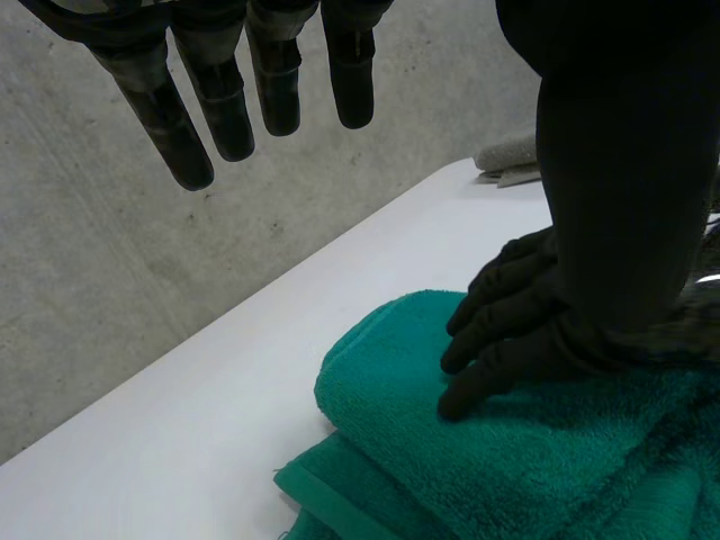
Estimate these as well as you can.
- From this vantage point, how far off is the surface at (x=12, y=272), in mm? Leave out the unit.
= 531
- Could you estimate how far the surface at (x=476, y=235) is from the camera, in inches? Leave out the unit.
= 21.0
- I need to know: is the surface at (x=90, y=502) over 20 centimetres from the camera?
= Yes
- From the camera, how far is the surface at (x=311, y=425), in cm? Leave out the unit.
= 34.1
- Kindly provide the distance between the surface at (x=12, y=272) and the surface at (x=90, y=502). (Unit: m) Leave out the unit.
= 0.313
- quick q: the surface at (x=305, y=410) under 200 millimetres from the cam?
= No
